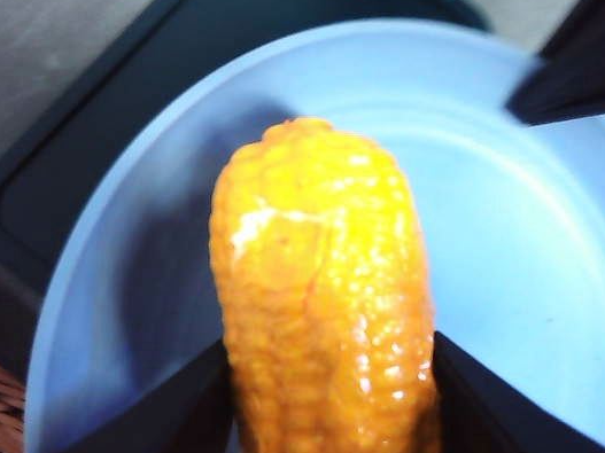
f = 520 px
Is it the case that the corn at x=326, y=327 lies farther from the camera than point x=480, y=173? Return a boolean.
False
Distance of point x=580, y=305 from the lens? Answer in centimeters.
17.3
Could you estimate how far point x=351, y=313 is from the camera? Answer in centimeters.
9.0
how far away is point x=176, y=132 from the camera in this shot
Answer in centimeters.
14.2
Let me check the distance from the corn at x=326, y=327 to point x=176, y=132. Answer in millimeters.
77
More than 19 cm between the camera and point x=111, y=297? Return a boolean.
False
